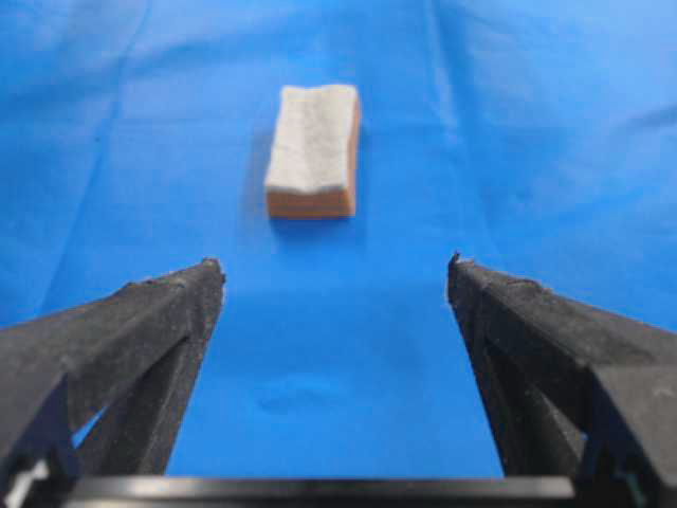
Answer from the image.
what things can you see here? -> a small block with a pale top and orange sides, a blue sheet, and two dark gripper fingers.
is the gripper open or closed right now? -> it's open, with a wide gap between the fingers.
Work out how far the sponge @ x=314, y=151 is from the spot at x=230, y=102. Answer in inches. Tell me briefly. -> Roughly 4.9 in.
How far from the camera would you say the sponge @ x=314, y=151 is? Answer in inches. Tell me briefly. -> That's 18.0 in.
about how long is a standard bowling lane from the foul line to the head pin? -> it's 60 feet, or about 18.3 metres.
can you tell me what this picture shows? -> it's a view from a gripper with two dark fingers, looking at a small block with a whitish top and orange sides on a blue sheet.
